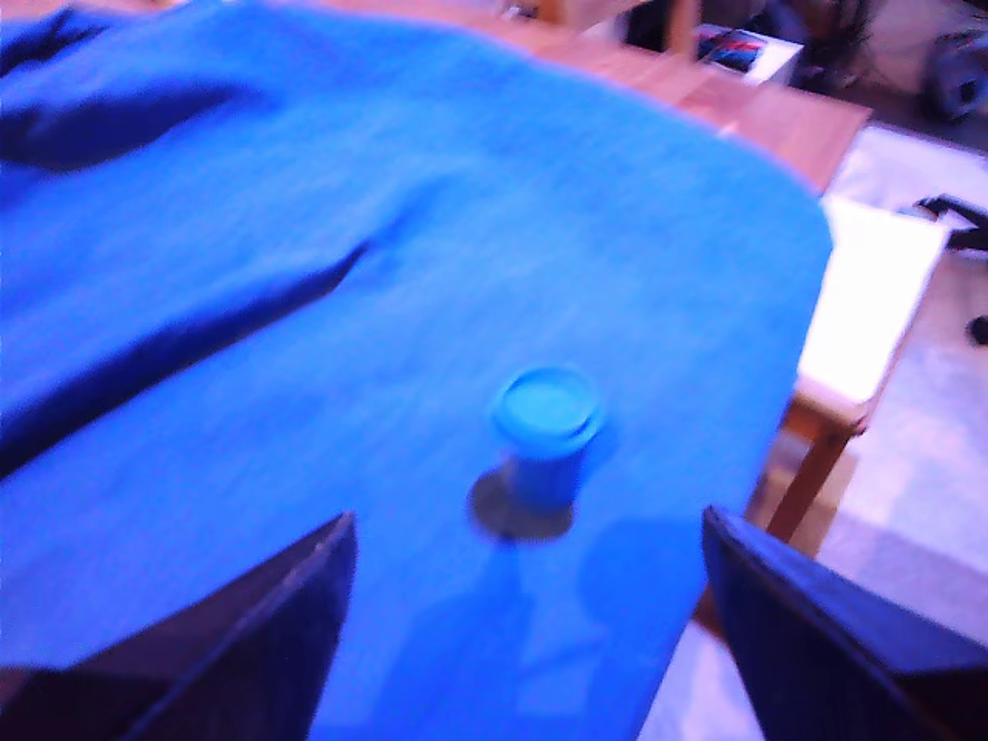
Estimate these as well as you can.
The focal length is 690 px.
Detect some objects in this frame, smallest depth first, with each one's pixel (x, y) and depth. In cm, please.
- blue cup: [548, 419]; 21.6 cm
- blue cloth: [269, 275]; 29.8 cm

